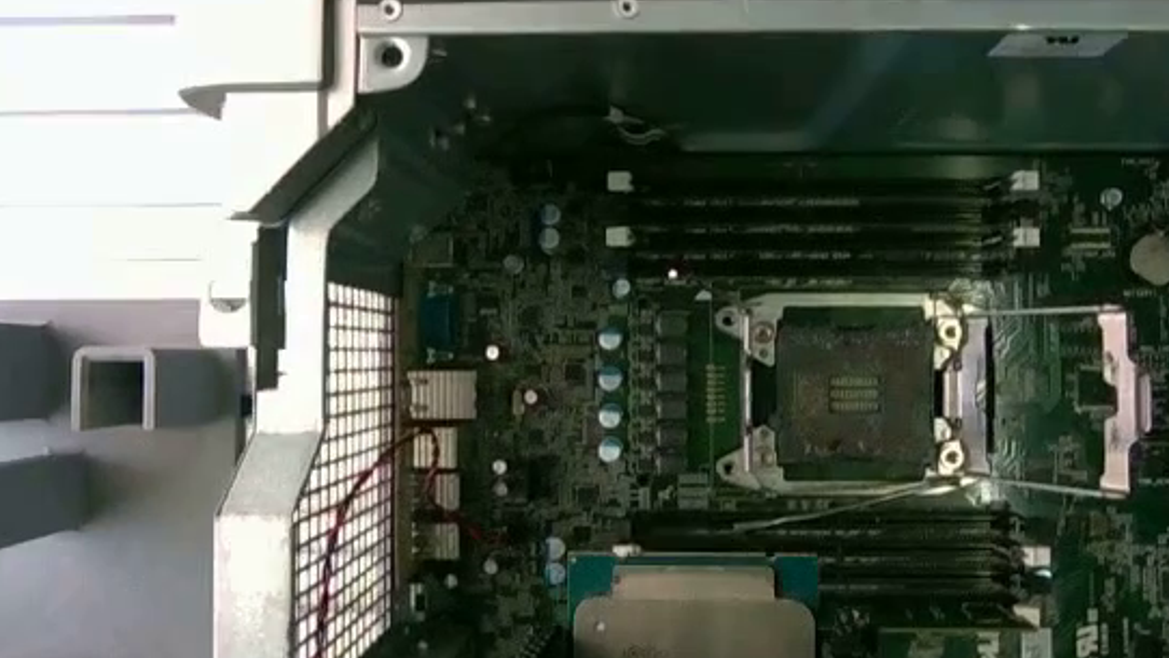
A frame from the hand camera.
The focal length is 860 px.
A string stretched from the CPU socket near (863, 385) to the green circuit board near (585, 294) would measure four inches.
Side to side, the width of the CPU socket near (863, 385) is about four inches.
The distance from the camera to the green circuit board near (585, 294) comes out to thirteen inches.
